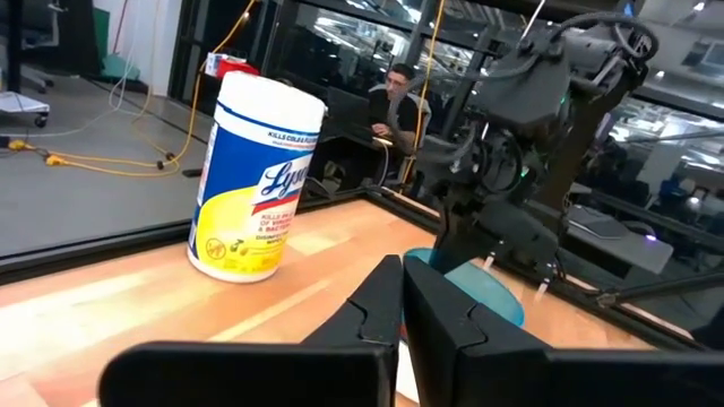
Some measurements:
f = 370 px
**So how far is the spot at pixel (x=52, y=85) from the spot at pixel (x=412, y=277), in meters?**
4.74 meters

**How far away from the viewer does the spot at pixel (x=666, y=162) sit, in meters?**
2.89 meters

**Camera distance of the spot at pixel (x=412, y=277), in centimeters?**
9 centimeters

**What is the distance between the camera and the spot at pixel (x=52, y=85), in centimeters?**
351 centimeters

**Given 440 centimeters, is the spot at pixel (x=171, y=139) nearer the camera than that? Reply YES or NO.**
YES

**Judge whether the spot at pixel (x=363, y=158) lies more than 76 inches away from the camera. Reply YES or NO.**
YES

